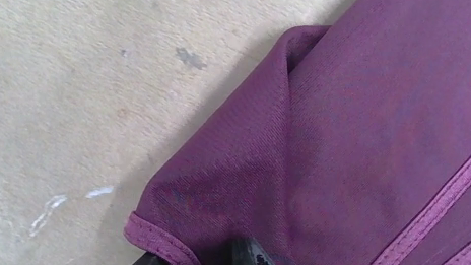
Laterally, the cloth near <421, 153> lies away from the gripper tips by 77 mm right.
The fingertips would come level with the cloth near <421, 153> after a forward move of 30 mm.
